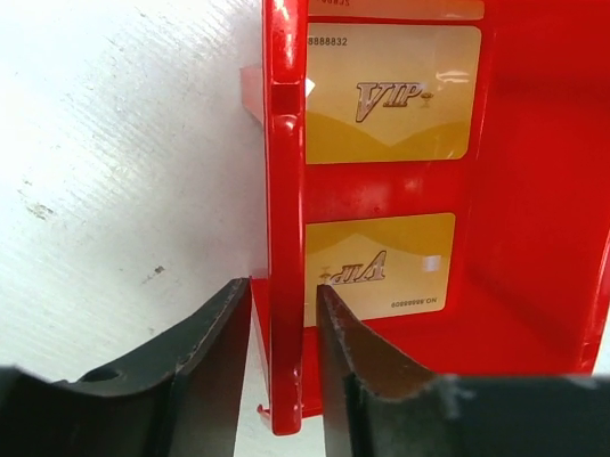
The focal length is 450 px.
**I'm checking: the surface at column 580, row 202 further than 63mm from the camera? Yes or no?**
Yes.

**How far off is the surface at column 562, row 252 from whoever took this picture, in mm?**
165mm.

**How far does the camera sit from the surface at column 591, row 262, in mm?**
154mm.

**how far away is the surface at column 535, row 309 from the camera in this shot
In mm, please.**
179mm.

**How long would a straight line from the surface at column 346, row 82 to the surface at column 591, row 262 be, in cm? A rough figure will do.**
11cm.

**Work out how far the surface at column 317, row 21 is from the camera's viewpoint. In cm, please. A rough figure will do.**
17cm.

